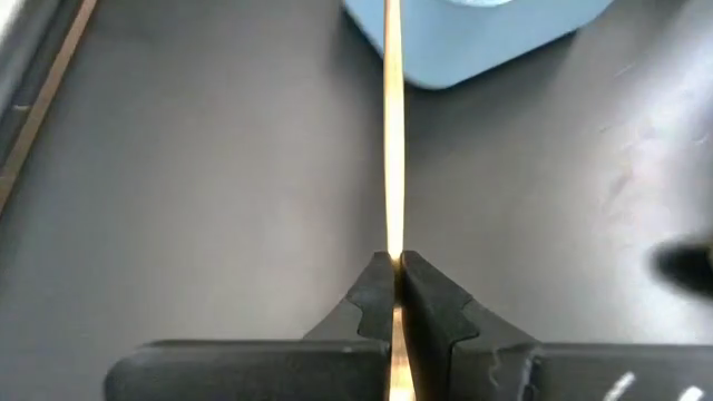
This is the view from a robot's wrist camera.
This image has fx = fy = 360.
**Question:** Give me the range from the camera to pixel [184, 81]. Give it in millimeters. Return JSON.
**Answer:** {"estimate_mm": 237}

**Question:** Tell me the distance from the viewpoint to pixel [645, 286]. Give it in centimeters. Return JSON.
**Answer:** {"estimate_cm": 20.8}

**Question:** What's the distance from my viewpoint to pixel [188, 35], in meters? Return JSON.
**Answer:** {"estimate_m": 0.252}

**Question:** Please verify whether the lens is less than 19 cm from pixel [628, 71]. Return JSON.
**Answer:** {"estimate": false}

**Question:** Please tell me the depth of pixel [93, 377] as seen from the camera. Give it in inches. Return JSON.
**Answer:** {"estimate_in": 6.6}

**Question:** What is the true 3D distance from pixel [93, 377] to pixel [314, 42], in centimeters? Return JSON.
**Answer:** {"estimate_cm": 23.6}

